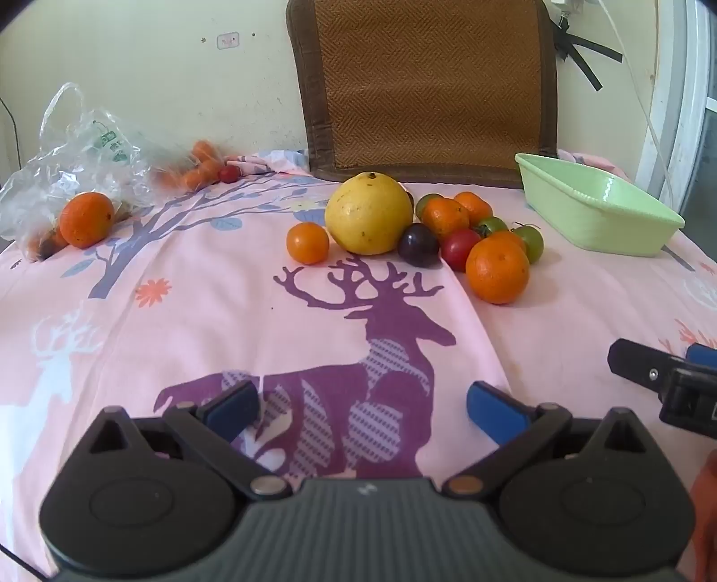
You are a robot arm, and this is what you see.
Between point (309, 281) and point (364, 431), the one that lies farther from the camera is point (309, 281).
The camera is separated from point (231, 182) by 17.0 inches.
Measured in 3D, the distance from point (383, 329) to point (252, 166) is 15.1 inches.
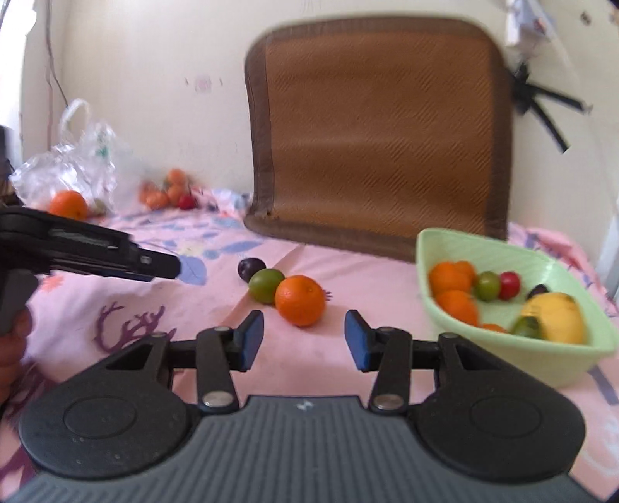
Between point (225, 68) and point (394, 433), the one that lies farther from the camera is point (225, 68).
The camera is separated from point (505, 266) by 9.8 inches.
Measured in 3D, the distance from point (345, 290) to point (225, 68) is 16.0 inches.
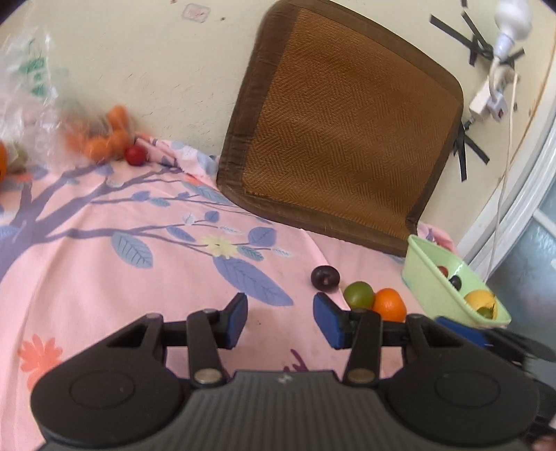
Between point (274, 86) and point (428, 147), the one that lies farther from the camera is point (428, 147).
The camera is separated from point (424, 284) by 11.5 inches.
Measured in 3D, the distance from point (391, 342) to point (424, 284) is 9.6 inches.
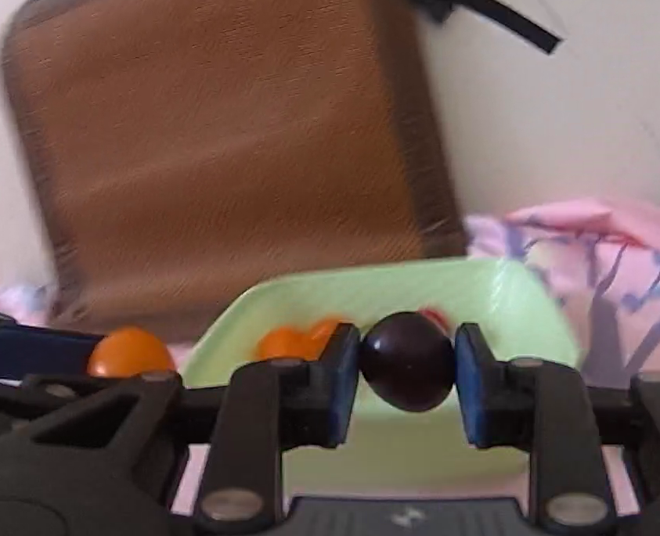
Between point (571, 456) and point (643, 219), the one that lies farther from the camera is point (643, 219).
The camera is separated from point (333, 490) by 9.5 inches.
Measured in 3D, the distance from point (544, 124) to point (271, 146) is 9.1 inches.
